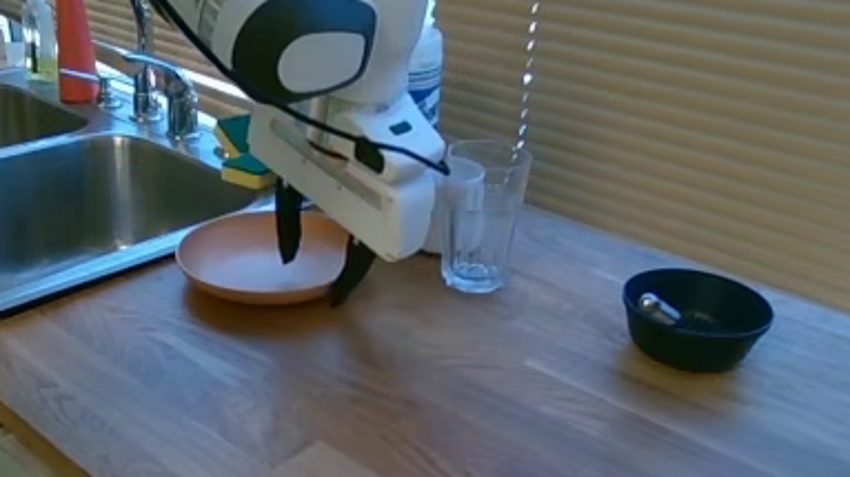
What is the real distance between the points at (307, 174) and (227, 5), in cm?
20.7
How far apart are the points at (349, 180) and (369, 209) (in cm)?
3.1
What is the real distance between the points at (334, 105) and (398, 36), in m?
0.07
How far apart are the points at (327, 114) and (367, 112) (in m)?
0.03
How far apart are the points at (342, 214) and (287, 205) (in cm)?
8.5
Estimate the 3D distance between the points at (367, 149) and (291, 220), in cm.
17.2
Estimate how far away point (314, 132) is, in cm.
69.2
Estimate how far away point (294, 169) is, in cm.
77.1
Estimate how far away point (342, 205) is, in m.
0.74
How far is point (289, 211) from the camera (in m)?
0.81
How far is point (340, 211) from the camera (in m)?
0.75
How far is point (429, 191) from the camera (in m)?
0.70
